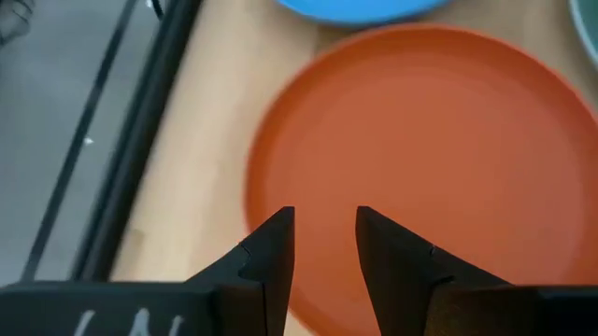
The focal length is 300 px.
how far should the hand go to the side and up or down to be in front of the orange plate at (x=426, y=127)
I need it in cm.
Right: 6.9 cm; up: 1.6 cm
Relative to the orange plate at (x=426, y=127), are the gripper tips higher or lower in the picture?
Lower
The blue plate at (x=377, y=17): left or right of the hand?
Right
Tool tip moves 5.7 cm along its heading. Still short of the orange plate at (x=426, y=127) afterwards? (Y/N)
Y
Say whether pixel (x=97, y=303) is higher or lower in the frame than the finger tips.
Lower
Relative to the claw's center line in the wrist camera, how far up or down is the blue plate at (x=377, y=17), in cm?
Up: 8.2 cm
